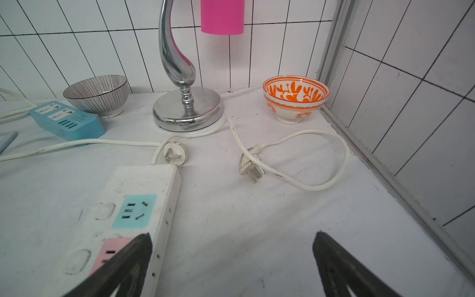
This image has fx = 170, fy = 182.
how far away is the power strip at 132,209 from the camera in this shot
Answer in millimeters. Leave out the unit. 174
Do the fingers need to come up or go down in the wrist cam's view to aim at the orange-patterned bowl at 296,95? up
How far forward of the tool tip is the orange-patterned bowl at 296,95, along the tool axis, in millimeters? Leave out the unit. 286
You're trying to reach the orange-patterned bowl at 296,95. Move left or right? right
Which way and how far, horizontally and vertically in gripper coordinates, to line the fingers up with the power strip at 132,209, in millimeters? 104 to the left / 43 down
